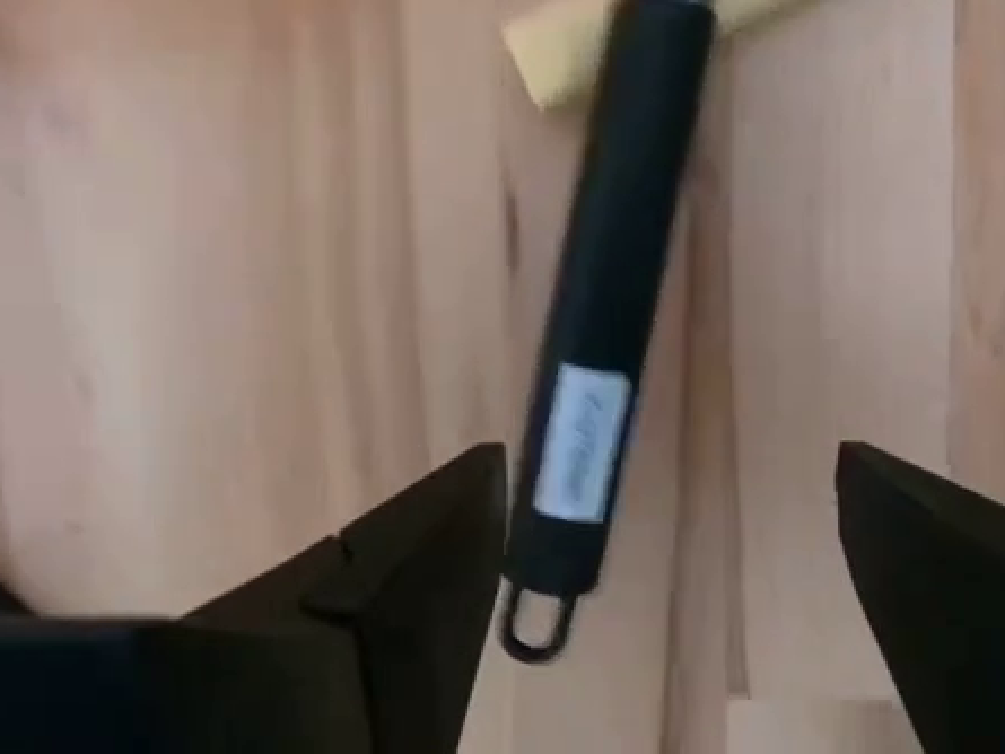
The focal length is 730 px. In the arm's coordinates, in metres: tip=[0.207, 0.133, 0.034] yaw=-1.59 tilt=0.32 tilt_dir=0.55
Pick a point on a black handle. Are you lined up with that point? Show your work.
Black handle: pixel (660, 39)
Going straight down, the gripper lands at: (698, 424)
Offset right in the image ≈ -0.004 m
Offset up in the image ≈ 0.073 m
Image right, in the arm's axes = (cos(yaw), sin(yaw)) = (cos(-1.59), sin(-1.59)) = (-0.019, -1.000)
Image up, in the arm's axes = (-sin(yaw), cos(yaw)) = (1.000, -0.019)
Move = offset right · image right + offset up · image up = -0.004 · (-0.019, -1.000) + 0.073 · (1.000, -0.019) = (0.073, 0.003) m
Goal = tip + move = (0.207, 0.133) + (0.073, 0.003) = (0.280, 0.136) m
Distance to move = √(0.073² + 0.003²) = 0.073 m
Lined up (within 0.02 m)? 0.073 ≥ 0.02, so no
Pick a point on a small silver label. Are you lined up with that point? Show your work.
Small silver label: pixel (590, 393)
Going straight down, the gripper lands at: (698, 424)
Offset right in the image ≈ -0.016 m
Offset up in the image ≈ 0.011 m
Image right, in the arm's axes = (cos(yaw), sin(yaw)) = (cos(-1.59), sin(-1.59)) = (-0.019, -1.000)
Image up, in the arm's axes = (-sin(yaw), cos(yaw)) = (1.000, -0.019)
Move = offset right · image right + offset up · image up = -0.016 · (-0.019, -1.000) + 0.011 · (1.000, -0.019) = (0.011, 0.016) m
Goal = tip + move = (0.207, 0.133) + (0.011, 0.016) = (0.218, 0.149) m
Distance to move = √(0.011² + 0.016²) = 0.019 m
Lined up (within 0.02 m)? 0.019 < 0.02, so yes
